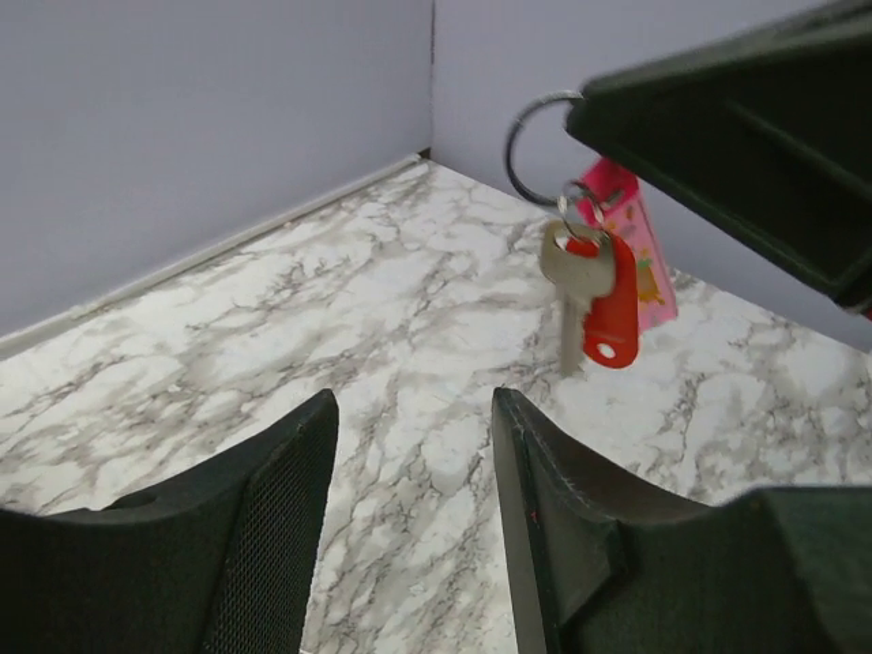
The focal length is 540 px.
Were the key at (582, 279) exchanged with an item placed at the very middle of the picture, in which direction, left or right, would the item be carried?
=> right
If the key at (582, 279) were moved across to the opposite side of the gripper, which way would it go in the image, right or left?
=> left
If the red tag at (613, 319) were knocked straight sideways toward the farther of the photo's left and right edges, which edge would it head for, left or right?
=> left
